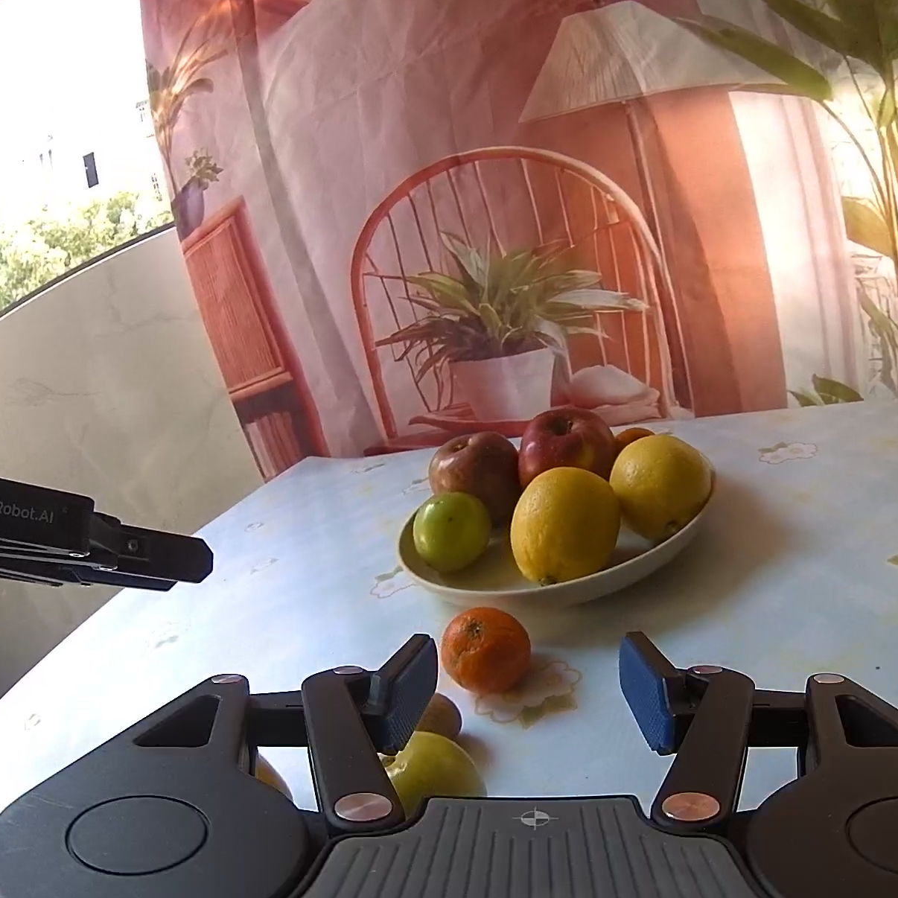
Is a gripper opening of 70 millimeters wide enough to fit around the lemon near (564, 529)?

Yes

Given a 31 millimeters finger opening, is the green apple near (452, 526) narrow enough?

No

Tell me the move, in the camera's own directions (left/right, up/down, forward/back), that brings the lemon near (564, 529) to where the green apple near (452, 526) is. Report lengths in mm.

Left 59 millimeters, then up 0 millimeters, then forward 53 millimeters

